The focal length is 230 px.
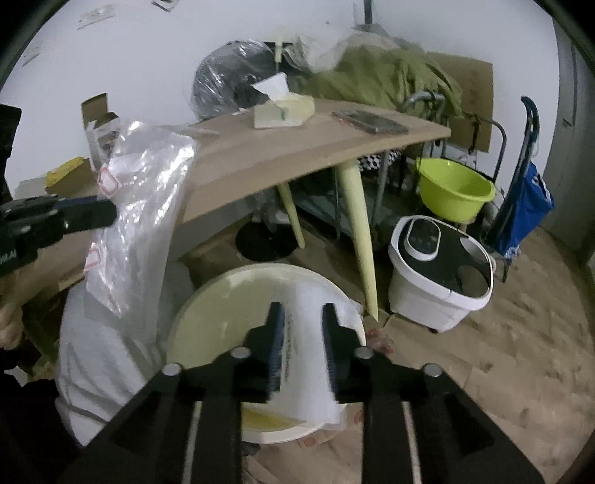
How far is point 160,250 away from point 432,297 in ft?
2.286

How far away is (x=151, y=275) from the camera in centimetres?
13.3

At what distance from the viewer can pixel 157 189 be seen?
5.24 inches

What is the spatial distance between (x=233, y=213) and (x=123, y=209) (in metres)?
1.249

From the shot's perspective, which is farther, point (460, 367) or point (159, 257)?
point (460, 367)

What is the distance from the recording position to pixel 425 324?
0.737 metres

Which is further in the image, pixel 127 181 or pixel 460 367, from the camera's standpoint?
pixel 460 367

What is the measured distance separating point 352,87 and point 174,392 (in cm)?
80.7

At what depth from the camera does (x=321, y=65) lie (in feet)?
2.309

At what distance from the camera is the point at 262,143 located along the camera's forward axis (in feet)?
1.010

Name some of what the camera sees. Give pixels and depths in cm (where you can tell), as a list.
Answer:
- white appliance (439,268): 59.2 cm
- cream round bin (222,309): 30.7 cm
- white plastic wrapper (308,368)
- green basin (453,190)

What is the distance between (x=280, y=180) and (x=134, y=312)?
0.624 feet

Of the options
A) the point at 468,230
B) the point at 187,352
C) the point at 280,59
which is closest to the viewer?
the point at 187,352

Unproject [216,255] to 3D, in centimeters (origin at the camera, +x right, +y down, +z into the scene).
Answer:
(-46.2, 3.6, 118.6)

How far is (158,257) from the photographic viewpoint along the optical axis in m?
0.138

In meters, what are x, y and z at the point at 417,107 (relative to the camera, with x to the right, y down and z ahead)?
(0.388, -0.468, 0.575)

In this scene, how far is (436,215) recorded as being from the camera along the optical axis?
2.894 ft

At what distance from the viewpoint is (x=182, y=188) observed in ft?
0.486
